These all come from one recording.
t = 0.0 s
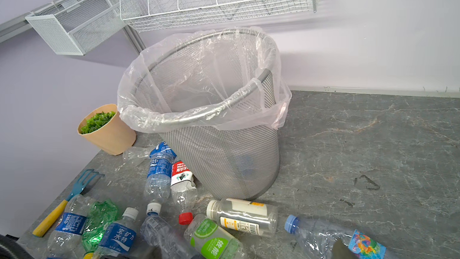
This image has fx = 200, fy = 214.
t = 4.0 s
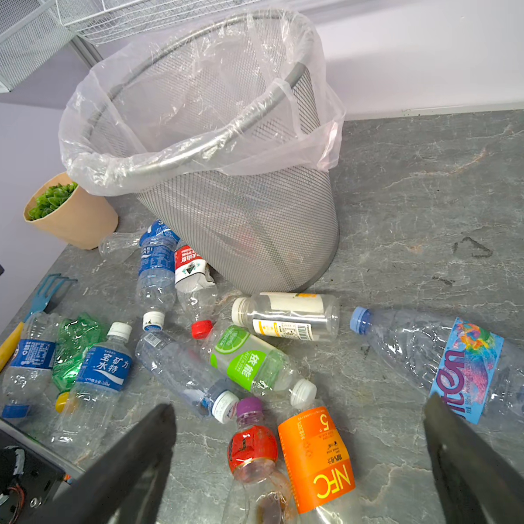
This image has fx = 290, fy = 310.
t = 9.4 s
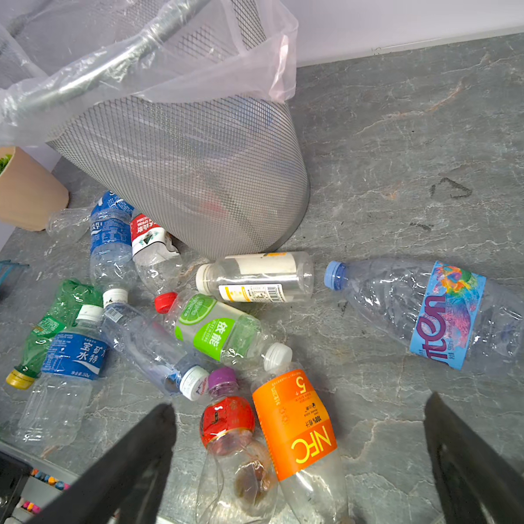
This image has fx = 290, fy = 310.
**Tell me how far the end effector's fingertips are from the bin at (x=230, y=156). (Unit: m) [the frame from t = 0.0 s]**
0.258

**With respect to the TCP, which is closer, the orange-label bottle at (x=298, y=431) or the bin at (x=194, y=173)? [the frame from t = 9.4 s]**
orange-label bottle

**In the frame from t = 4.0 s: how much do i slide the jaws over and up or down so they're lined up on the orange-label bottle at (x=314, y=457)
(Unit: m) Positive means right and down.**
(0.017, 0.219)

